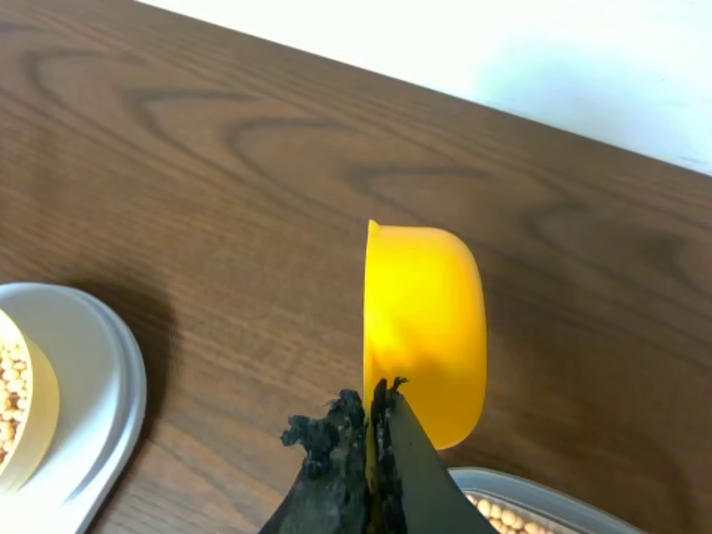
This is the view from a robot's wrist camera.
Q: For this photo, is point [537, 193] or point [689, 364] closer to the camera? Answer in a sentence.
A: It looks like point [689, 364] is nearer.
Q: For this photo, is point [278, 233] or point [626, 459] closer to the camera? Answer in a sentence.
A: It looks like point [626, 459] is nearer.
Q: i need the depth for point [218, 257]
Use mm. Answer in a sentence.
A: I'd estimate 341 mm.
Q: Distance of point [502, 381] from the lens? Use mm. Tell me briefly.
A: Depth: 308 mm.
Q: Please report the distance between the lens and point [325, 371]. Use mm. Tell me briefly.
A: Close to 310 mm.
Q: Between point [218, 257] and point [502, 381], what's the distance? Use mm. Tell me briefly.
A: 210 mm or so.
